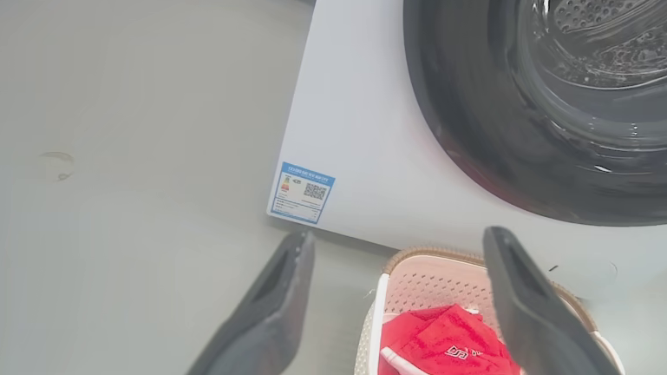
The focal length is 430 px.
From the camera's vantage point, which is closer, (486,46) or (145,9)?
(486,46)

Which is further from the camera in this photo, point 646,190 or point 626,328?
point 626,328

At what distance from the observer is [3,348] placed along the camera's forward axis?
1.570 ft

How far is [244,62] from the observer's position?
0.906 meters

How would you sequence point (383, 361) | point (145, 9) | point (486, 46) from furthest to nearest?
point (145, 9) → point (383, 361) → point (486, 46)

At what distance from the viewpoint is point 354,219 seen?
0.610 m

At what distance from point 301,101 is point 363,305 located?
0.301m

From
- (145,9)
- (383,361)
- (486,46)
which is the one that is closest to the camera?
(486,46)

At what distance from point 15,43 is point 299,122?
0.580 metres

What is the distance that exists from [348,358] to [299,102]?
0.326 metres

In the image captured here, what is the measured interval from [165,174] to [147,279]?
6.98 inches

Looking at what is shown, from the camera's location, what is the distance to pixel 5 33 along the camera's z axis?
0.788 meters

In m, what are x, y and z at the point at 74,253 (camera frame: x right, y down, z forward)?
(-0.312, 0.081, 0.564)

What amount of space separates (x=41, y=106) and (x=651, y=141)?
0.823 m

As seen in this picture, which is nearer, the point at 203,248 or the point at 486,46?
the point at 486,46

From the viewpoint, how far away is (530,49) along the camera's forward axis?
14.83 inches

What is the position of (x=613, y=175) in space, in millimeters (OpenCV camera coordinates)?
(295, -14, 407)

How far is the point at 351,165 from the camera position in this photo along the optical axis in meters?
0.527

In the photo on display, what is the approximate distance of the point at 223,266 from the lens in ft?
1.958

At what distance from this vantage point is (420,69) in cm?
37.8

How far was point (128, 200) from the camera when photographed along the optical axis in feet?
2.071

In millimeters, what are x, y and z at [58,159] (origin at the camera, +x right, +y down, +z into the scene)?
(-375, -37, 650)

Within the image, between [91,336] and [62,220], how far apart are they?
0.547 feet
